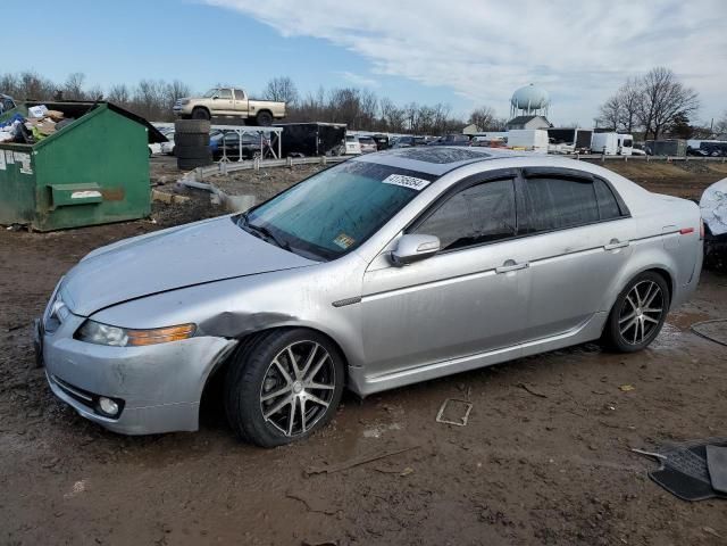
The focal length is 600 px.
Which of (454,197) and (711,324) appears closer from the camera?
(454,197)

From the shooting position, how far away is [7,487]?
9.04 ft

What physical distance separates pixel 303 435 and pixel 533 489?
1210 millimetres

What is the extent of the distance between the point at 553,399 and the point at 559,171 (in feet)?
5.12

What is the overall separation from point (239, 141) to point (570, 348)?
81.0 ft

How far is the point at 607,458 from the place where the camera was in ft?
10.6

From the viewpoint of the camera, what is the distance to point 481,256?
3.62 metres

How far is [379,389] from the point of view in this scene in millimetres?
3447

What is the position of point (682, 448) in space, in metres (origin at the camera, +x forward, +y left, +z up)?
(3.36, -1.80, -0.99)

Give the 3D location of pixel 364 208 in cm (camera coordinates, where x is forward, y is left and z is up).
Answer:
(366, 0, 39)

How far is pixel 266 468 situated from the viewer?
9.83 ft

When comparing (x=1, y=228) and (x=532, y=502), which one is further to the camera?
(x=1, y=228)

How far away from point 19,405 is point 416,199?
8.60 feet

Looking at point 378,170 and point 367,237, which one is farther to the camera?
point 378,170

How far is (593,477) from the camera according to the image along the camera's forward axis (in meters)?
3.04

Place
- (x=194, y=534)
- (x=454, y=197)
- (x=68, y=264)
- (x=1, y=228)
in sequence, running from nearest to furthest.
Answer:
(x=194, y=534) < (x=454, y=197) < (x=68, y=264) < (x=1, y=228)

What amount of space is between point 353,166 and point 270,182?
640 inches

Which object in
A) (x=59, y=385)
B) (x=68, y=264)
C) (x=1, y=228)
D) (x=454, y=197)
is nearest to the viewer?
(x=59, y=385)

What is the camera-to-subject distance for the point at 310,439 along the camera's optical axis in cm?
327

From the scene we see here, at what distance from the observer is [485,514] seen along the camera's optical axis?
2.72 meters

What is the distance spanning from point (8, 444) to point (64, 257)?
15.5 ft

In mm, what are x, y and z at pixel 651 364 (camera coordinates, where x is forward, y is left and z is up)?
(4586, -2219, -705)

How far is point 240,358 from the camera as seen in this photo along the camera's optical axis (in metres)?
2.99
